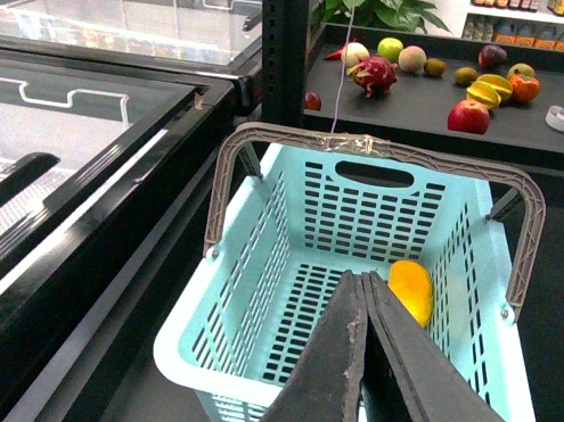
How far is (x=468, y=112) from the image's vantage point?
1.049 meters

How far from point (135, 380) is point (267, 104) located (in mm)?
569

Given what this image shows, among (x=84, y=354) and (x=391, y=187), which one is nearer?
(x=84, y=354)

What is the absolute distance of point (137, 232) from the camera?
61.1 centimetres

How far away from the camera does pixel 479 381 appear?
0.387m

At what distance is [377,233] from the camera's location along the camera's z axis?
668 millimetres

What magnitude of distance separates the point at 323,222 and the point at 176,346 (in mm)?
361

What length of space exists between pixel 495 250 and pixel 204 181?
0.497 meters

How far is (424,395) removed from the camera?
0.064 metres

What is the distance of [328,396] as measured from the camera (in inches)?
2.52

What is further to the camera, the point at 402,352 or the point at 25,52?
the point at 25,52

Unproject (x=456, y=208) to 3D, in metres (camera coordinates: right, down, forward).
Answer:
(0.234, -0.003, 0.596)

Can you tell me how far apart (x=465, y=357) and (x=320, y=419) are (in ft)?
1.388

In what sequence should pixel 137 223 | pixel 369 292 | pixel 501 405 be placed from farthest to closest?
1. pixel 137 223
2. pixel 501 405
3. pixel 369 292

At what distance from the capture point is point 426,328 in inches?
23.36

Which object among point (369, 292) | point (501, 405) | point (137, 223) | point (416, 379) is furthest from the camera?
point (137, 223)

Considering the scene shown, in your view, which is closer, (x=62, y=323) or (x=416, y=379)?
(x=416, y=379)

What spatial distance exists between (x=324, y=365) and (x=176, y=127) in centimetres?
70.3

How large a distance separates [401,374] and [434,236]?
1.966 feet

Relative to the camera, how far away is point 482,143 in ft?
3.031

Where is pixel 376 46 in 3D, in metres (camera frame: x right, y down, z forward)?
(0.334, -0.584, 1.572)

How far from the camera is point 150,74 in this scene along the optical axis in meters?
0.922

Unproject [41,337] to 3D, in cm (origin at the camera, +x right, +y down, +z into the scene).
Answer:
(-23.3, 12.3, 45.8)
